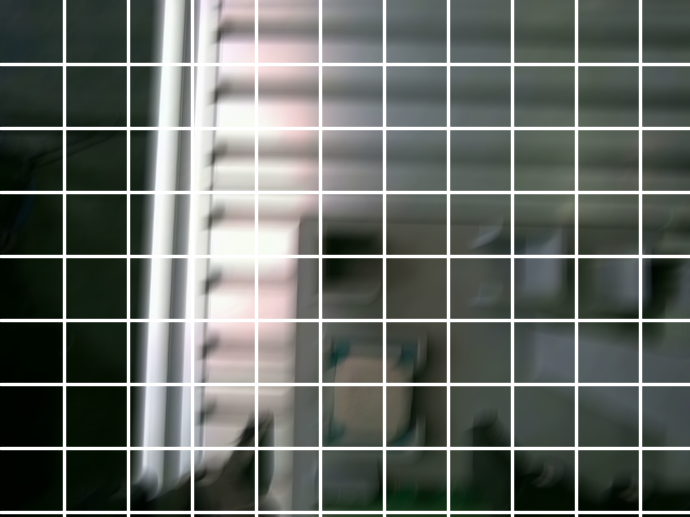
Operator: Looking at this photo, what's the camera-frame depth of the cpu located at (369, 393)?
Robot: 23.5 cm
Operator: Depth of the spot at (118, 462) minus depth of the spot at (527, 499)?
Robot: 99.3 cm
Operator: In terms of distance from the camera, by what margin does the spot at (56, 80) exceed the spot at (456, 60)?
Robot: 89.6 cm
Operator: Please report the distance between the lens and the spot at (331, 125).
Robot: 26.5 cm
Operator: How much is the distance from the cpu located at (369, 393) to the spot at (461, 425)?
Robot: 6.1 cm
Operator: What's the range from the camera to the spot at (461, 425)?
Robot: 24.8 cm
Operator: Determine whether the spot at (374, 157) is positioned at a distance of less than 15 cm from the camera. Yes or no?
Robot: no
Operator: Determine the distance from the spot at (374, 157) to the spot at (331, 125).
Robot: 3.3 cm
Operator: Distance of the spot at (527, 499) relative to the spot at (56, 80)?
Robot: 146.0 cm
